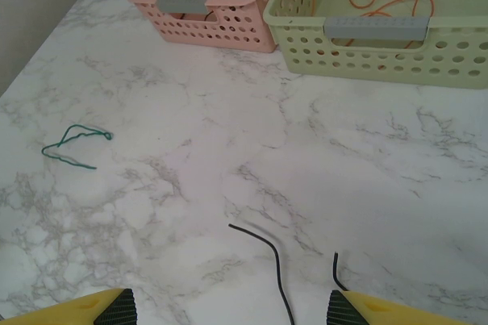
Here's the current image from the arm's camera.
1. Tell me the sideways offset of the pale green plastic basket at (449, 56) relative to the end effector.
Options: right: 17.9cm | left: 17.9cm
right: 17.9cm
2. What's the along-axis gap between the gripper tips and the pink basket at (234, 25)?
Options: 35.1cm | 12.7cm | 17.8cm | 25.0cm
35.1cm
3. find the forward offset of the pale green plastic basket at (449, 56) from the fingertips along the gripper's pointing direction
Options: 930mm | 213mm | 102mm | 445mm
213mm
